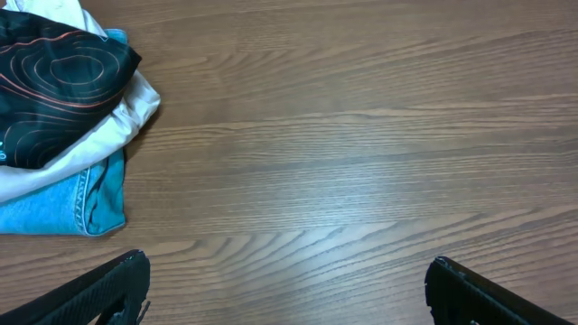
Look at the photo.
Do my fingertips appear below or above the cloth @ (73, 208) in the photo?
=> below
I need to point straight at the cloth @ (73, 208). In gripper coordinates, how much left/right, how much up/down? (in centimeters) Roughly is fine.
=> 25 to the left / 12 down
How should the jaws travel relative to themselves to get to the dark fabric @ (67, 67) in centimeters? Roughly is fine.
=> 24 to the left / 3 up / 25 forward
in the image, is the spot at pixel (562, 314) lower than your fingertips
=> yes
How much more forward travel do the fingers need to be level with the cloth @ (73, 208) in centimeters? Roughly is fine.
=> 21
